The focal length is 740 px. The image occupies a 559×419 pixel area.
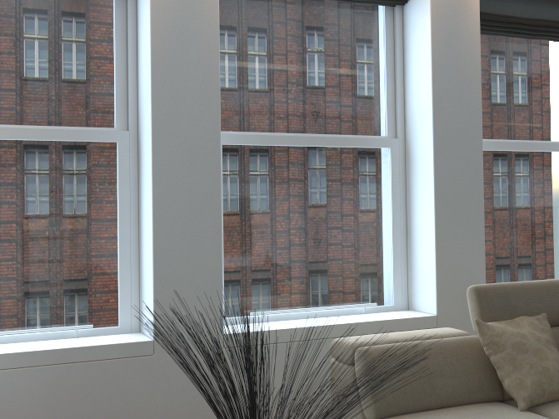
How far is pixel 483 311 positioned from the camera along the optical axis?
3.97 meters

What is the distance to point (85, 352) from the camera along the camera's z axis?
3.89m

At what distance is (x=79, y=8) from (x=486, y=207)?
10.1 ft

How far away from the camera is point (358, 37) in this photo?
497 centimetres

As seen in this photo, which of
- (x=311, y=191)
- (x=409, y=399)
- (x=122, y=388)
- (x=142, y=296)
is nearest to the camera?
(x=409, y=399)

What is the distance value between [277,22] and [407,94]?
1.03 m

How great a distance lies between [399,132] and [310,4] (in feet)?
3.46

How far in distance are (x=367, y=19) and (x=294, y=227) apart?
1.52m

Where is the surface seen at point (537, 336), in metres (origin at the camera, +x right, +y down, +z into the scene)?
(1.34, 0.66, 3.83)

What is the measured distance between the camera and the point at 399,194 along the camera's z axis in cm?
504

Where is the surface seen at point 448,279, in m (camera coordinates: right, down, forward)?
(1.10, 0.45, 4.80)

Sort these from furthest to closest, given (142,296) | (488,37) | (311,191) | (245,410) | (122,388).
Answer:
(488,37), (311,191), (142,296), (122,388), (245,410)

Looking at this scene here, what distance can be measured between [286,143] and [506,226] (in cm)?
185

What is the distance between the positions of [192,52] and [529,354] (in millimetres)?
2408

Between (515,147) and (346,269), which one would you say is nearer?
(346,269)

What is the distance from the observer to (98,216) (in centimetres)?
425

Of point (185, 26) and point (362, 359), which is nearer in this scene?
point (362, 359)

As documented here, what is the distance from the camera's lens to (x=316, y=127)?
484 centimetres

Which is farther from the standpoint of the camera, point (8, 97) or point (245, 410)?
point (8, 97)

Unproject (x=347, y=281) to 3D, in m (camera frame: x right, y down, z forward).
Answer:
(0.45, 0.48, 4.89)

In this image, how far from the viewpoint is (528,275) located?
5.49m

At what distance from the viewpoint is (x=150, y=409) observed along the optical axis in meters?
4.02

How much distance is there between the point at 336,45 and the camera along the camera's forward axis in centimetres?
490
